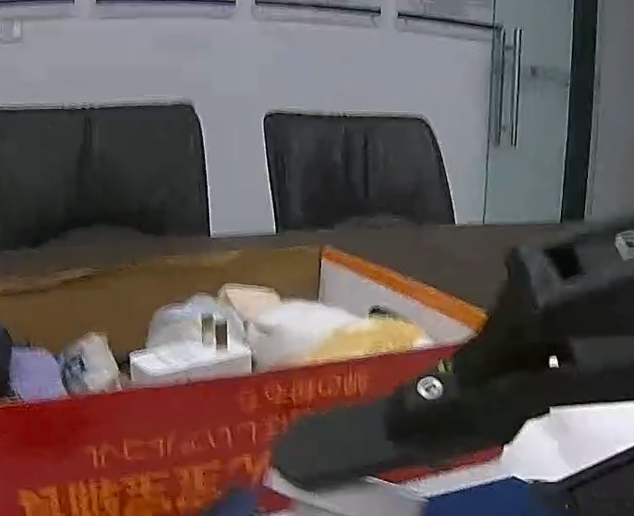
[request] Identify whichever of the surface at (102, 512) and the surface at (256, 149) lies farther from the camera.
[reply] surface at (256, 149)
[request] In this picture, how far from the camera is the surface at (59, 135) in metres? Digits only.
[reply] 1.37
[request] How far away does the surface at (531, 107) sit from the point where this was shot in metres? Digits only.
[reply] 3.43
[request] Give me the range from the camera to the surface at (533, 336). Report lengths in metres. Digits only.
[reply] 0.13
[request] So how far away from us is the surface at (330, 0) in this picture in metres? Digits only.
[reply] 2.98
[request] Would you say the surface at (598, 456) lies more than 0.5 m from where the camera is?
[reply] no
